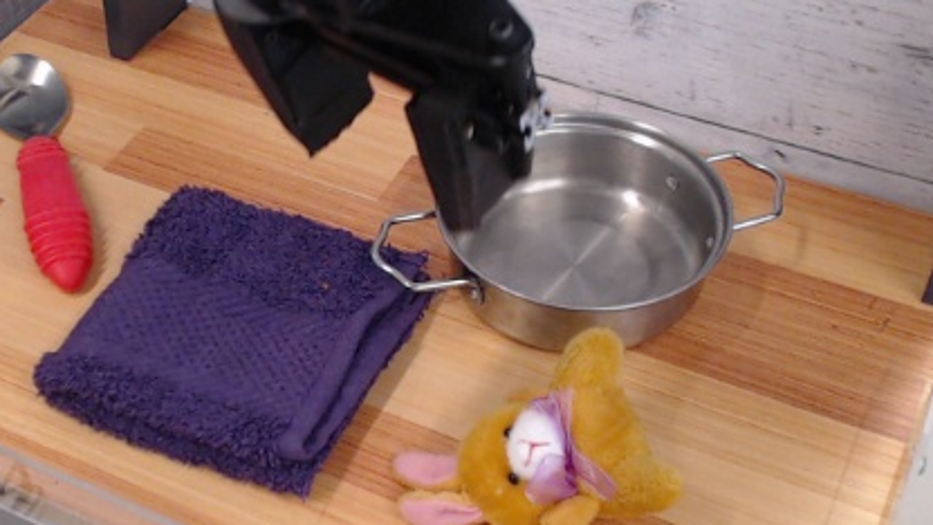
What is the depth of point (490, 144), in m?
0.303
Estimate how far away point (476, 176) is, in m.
0.305
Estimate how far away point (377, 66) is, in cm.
31.6
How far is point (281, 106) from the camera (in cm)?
35.1
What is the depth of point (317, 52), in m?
0.349
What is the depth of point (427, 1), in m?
0.291
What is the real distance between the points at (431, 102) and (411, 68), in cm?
1.6
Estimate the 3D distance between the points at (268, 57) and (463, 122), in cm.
6.7
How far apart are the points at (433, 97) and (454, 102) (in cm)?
0.5
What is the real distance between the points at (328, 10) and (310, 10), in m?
0.004
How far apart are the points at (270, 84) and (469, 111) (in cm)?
7.1
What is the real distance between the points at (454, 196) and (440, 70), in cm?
3.0
